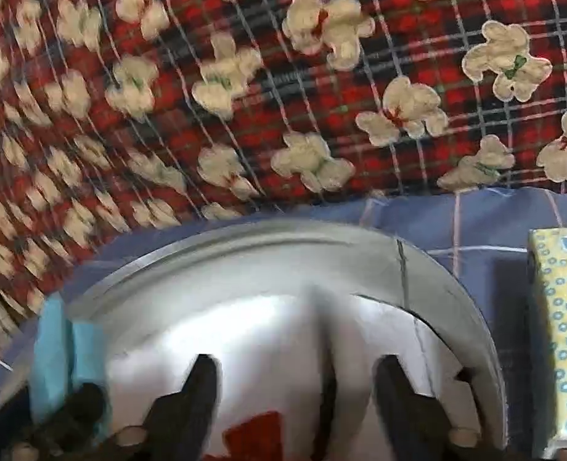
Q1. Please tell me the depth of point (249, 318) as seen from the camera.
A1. Roughly 25.9 cm.

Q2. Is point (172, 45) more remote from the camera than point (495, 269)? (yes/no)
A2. Yes.

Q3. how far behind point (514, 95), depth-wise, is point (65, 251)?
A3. Roughly 35.3 cm.

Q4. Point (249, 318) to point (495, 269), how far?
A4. Roughly 17.6 cm.

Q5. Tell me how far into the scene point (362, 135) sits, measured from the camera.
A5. Roughly 32.3 cm.

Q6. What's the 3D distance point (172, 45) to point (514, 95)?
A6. Roughly 30.3 cm.

